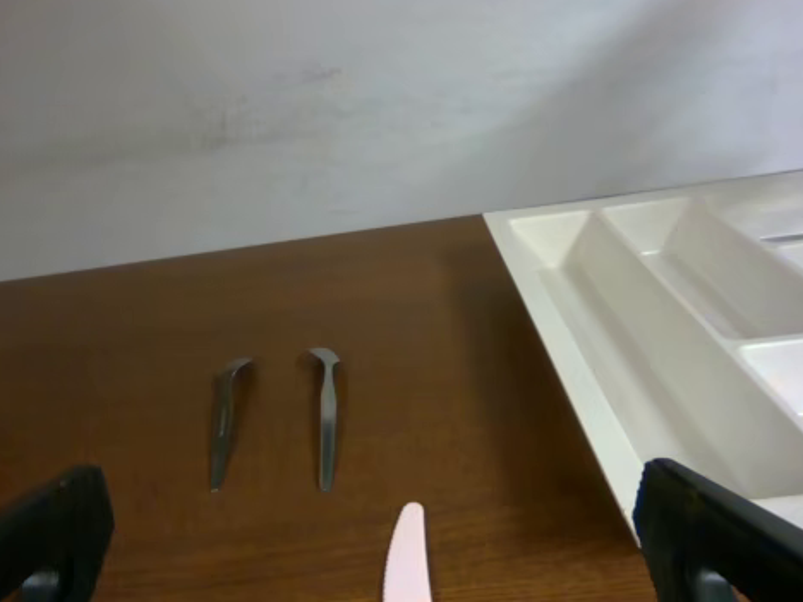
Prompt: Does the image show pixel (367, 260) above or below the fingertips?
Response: above

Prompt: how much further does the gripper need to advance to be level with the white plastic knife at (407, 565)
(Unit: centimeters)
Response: 11.2 centimeters

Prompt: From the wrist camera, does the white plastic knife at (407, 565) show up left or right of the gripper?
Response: right

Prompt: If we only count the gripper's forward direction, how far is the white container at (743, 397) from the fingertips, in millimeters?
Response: 164 millimeters

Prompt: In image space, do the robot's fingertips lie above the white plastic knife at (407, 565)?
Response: yes

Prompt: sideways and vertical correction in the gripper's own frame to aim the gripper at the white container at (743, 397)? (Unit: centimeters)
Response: right: 19.0 centimeters and down: 10.1 centimeters

